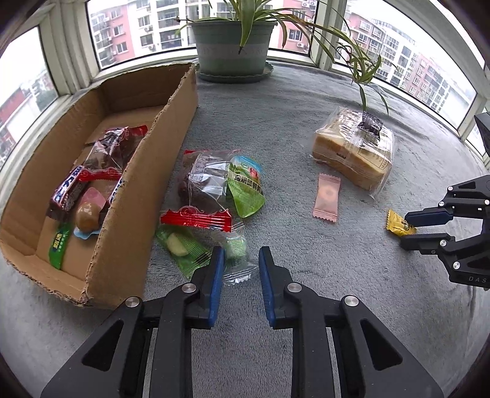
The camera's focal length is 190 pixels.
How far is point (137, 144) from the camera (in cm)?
17.0
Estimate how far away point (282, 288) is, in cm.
7.6
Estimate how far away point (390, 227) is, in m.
0.14
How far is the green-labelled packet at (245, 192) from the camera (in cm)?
14.9
